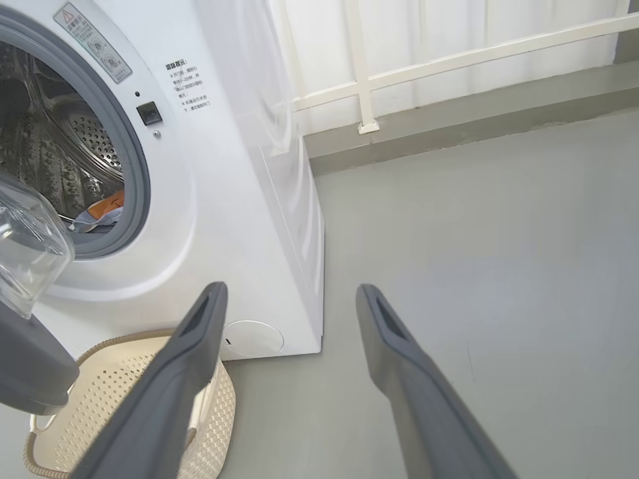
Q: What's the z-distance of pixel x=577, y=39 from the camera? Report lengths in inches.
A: Close to 38.9 inches.
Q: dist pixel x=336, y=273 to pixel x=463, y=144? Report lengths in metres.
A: It's about 0.627 metres.
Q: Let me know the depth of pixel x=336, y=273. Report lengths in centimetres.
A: 71.1 centimetres from the camera.
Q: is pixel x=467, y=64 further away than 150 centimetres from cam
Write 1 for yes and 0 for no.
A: 0
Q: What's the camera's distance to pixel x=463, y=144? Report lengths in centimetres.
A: Looks like 103.3 centimetres.
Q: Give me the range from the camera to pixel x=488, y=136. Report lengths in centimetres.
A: Pixel x=488, y=136 sits about 101.7 centimetres away.
